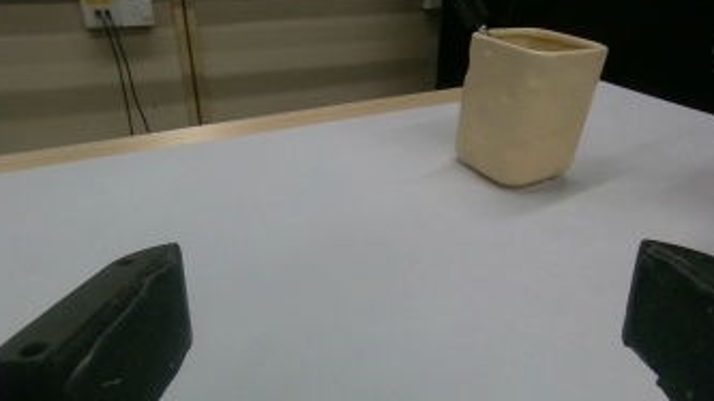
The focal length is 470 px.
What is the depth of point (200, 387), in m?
0.208
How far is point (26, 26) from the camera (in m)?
1.153
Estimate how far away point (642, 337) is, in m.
0.087
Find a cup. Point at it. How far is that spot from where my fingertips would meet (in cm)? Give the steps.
Where the fingertips would meet: at (400, 260), depth ≈ 11.4 cm
Cup: at (534, 67), depth ≈ 32.4 cm
Forward = object depth − fingertip depth = 32.4 − 11.4 = 21.0 cm
Right of the fingertips ≈ 11.2 cm
Down from the fingertips ≈ -12.1 cm
Distance = √(forward² + right² + down²) = √(21.0² + 11.2² + (-12.1)²) = 26.7 cm
